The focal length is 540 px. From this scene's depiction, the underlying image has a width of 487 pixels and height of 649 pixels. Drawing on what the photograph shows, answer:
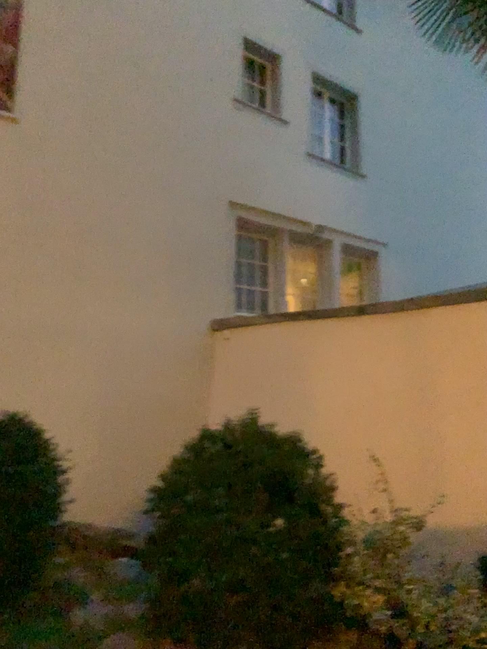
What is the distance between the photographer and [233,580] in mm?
2244

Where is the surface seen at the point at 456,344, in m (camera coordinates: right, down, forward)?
(1.68, 0.22, 4.28)

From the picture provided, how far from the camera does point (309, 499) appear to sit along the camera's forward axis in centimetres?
240

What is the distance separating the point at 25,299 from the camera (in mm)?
4703

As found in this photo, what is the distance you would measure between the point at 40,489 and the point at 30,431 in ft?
0.97

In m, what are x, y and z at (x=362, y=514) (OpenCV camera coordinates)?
(0.99, 1.62, 4.46)

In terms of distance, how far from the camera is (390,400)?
455 cm

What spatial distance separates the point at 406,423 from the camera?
443 centimetres

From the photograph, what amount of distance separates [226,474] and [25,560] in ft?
3.59

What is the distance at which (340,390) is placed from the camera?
4.88 m

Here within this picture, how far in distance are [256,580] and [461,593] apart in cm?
84

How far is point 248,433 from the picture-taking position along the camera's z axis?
2635mm

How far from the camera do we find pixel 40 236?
4.84 meters

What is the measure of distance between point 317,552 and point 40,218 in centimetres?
382

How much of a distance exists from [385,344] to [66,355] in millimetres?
2827

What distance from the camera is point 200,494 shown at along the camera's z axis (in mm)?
2467

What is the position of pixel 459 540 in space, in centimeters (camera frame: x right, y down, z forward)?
(157, 162, 395)
